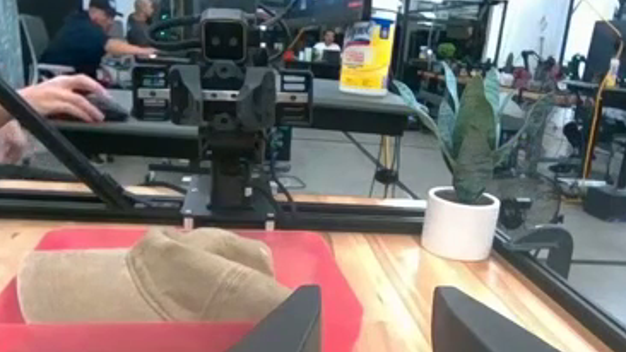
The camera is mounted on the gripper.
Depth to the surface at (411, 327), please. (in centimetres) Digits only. 52.4
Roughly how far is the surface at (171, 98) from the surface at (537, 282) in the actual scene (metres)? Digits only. 0.467
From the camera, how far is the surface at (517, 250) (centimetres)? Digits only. 70.2
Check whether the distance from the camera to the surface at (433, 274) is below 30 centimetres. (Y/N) N.
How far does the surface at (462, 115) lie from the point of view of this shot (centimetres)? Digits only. 66.9
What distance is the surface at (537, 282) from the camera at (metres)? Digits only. 0.646
